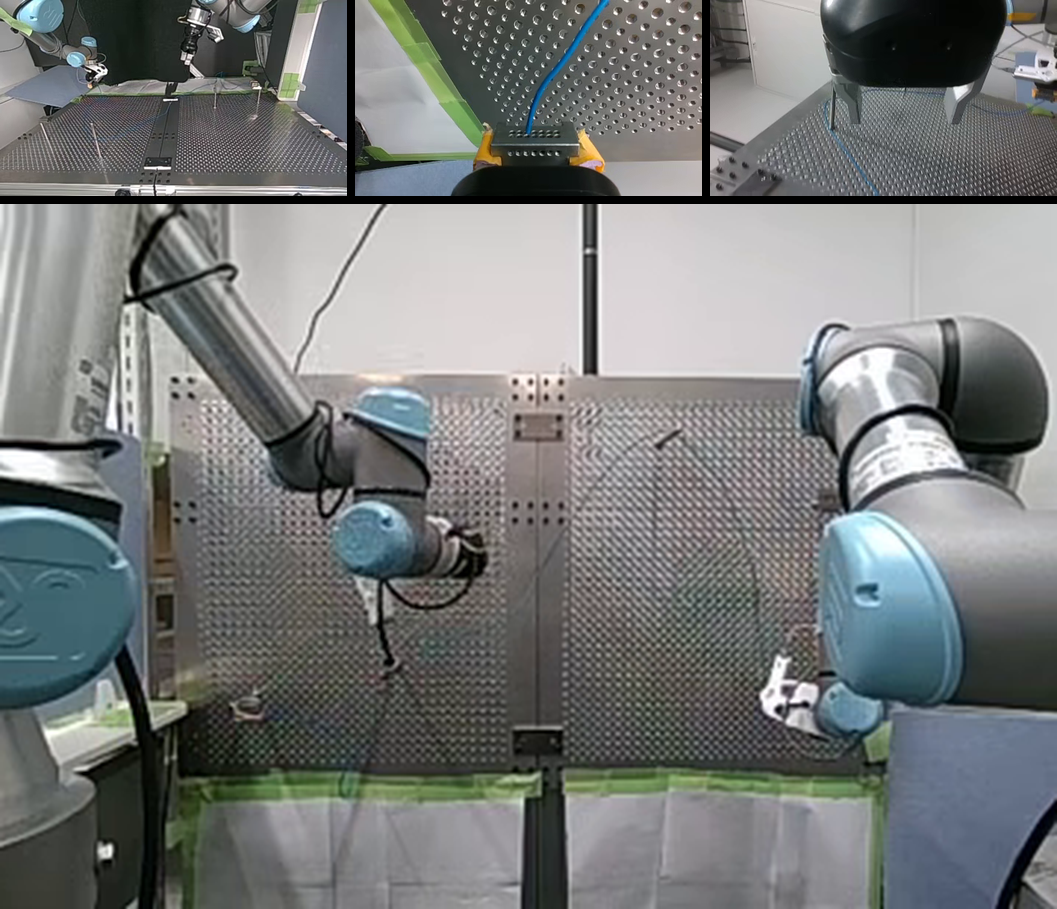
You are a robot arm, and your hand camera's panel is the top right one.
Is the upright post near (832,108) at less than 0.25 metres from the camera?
no

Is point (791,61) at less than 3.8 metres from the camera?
yes

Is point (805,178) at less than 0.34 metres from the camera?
no

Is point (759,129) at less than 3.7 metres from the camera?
yes

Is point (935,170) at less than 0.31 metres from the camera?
no

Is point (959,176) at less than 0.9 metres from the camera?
yes

